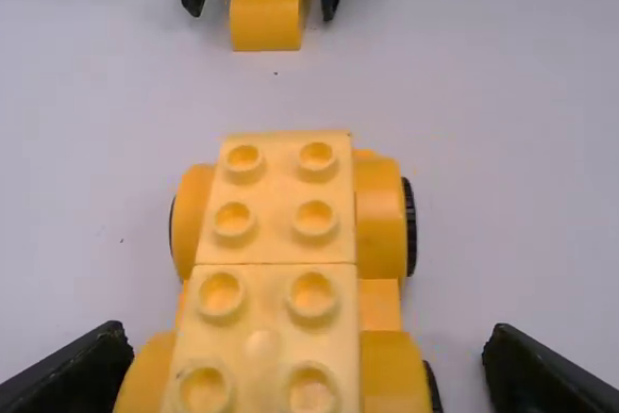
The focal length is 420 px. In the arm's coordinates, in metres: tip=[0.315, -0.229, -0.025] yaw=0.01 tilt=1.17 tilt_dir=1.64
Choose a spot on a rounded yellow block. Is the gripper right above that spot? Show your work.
Rounded yellow block: at (397, 399)
Spot straight below the gripper: (305, 346)
Offset right in the picture: about 0.018 m
Offset up in the picture: about -0.017 m
Picture right, in the arm's axes = (cos(yaw), sin(yaw)) = (cos(0.01), sin(0.01)) = (1.000, 0.010)
Picture up, in the arm's axes = (-sin(yaw), cos(yaw)) = (-0.010, 1.000)
Move = offset right * picture right + offset up * picture up = 0.018 * (1.000, 0.010) + (-0.017) * (-0.010, 1.000) = (0.018, -0.017) m
Goal = tip + move = (0.315, -0.229) + (0.018, -0.017) = (0.333, -0.246) m
Distance to move = sqrt(0.018^2 + (-0.017)^2) = 0.025 m
Lined up (within 0.02 m)? 0.025 >= 0.02, so no
